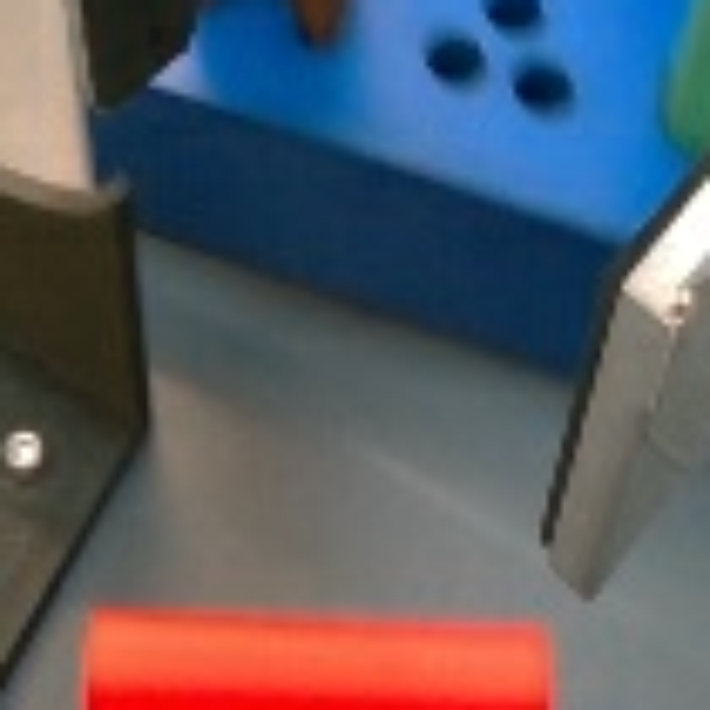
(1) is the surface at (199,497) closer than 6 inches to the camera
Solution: no
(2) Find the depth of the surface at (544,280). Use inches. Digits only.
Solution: 12
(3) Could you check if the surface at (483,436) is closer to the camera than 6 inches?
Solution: no
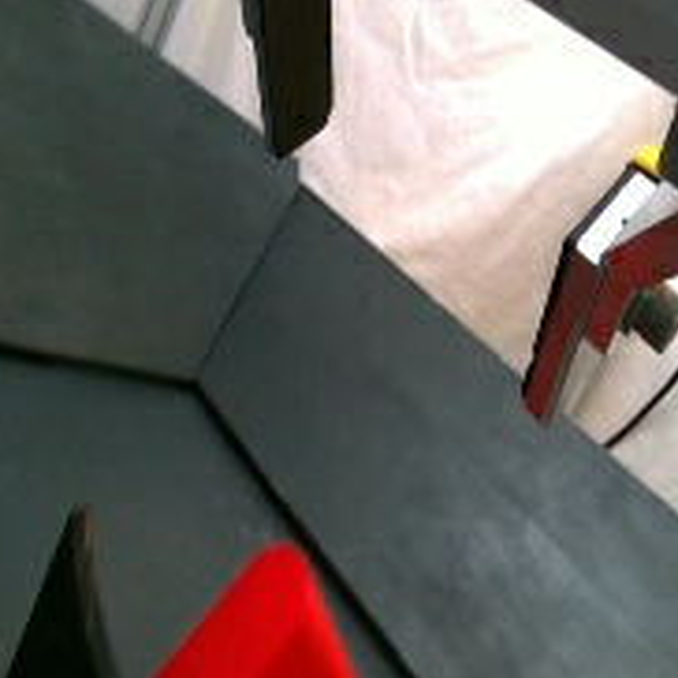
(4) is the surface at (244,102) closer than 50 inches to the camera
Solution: yes
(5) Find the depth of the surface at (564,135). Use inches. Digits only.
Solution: 23
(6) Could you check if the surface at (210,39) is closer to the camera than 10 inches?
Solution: no
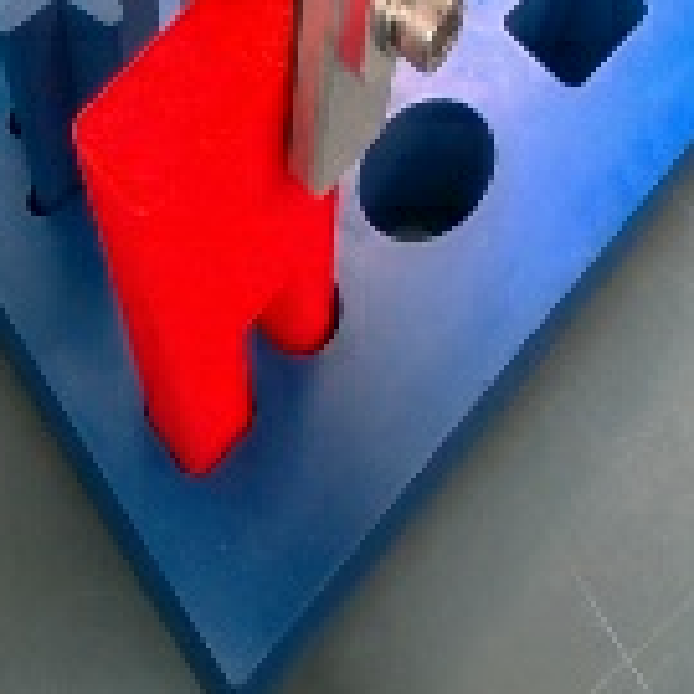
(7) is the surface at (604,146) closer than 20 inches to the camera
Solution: yes
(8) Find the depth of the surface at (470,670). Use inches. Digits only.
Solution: 9
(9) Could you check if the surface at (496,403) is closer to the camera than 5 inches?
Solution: no
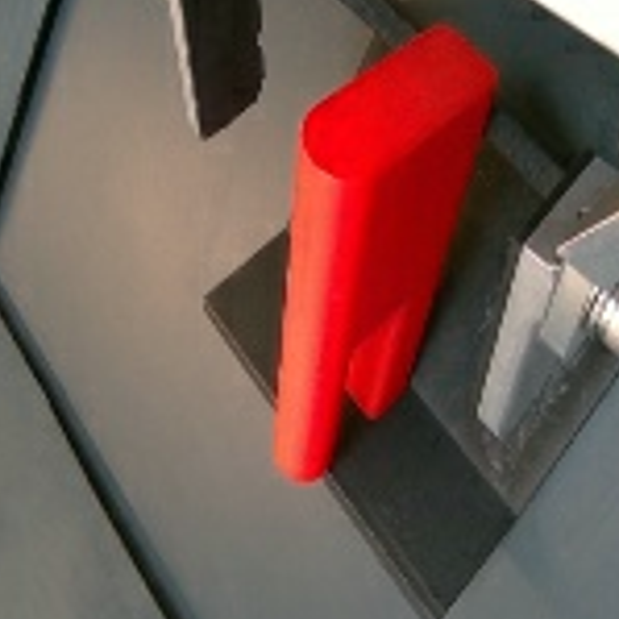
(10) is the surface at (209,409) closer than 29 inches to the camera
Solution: yes
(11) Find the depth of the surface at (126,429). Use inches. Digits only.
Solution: 13
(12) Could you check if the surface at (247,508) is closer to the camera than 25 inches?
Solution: yes
